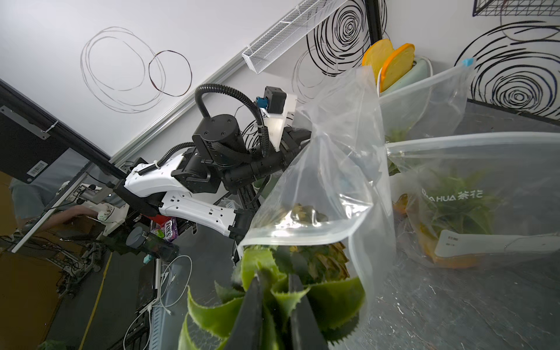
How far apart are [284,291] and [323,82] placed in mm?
826

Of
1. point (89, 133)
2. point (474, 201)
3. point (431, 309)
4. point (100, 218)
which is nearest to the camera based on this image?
point (474, 201)

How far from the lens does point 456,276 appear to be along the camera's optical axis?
380 millimetres

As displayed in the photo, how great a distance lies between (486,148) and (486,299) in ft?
0.979

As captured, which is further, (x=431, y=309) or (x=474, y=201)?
(x=431, y=309)

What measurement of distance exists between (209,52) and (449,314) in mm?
819

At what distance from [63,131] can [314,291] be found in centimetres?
79.0

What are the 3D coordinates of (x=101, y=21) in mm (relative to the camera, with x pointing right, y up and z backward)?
(-431, 355, -486)

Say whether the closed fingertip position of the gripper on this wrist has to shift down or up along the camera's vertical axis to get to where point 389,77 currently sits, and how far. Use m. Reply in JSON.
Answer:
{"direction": "up", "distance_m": 0.290}

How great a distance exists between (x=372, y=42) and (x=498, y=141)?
0.725 metres

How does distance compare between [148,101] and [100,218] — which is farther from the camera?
[100,218]

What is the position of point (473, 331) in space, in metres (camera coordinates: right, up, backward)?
(0.340, -0.251, -0.333)

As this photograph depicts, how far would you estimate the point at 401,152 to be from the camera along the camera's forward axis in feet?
0.863

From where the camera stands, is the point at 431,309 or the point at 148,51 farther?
the point at 148,51

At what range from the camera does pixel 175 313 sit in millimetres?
635

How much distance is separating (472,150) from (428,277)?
294 millimetres

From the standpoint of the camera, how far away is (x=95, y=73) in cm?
52.9

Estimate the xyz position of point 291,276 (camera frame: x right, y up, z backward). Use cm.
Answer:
(0.8, -4.4, -9.0)

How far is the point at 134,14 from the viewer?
0.501 m

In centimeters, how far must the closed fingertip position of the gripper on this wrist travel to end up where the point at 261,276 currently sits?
1.0

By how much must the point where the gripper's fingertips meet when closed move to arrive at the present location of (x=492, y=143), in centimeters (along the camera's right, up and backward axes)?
(24.1, 8.3, -12.0)

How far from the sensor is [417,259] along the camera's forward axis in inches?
16.53

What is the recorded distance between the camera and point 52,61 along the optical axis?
488 mm

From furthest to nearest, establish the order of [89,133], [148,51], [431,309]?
[89,133], [148,51], [431,309]

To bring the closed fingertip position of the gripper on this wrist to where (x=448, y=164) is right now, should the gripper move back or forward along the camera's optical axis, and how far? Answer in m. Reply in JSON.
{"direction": "forward", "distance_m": 0.152}

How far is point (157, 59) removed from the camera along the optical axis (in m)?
0.562

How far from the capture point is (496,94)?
0.544m
